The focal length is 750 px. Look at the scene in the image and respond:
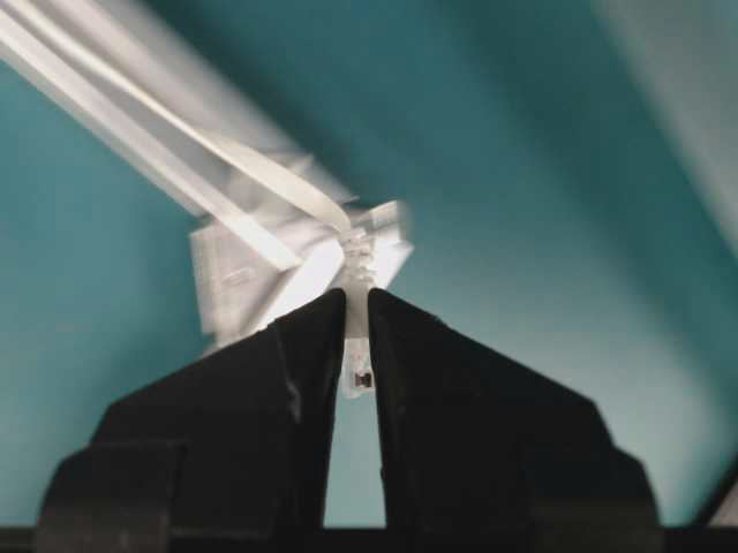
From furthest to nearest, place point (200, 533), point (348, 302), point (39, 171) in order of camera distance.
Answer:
1. point (39, 171)
2. point (348, 302)
3. point (200, 533)

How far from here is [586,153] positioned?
364mm

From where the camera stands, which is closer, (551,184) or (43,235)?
(43,235)

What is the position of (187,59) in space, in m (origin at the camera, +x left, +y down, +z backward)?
(0.062, -0.079, -0.261)

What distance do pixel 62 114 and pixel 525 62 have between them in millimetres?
202

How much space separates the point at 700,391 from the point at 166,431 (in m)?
0.401

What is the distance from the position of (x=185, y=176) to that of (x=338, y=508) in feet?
0.476

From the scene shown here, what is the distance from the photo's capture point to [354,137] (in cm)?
29.8

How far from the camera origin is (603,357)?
0.378 m

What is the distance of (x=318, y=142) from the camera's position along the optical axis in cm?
29.0

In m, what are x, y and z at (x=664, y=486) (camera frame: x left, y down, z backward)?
(-0.163, 0.108, -0.407)

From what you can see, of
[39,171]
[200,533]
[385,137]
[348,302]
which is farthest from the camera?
[385,137]

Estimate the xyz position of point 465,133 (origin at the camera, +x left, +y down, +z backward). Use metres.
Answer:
(-0.044, -0.067, -0.326)

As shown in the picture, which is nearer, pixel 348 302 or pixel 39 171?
pixel 348 302

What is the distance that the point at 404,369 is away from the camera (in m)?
0.105

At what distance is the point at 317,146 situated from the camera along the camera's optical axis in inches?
11.43

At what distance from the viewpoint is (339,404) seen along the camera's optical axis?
30.1cm

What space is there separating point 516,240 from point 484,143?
4.7 cm

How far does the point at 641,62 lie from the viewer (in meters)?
0.377

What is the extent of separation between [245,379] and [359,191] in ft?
0.683

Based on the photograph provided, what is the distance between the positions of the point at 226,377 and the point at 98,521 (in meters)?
0.027

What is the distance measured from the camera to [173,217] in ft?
0.858

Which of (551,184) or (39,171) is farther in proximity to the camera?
(551,184)
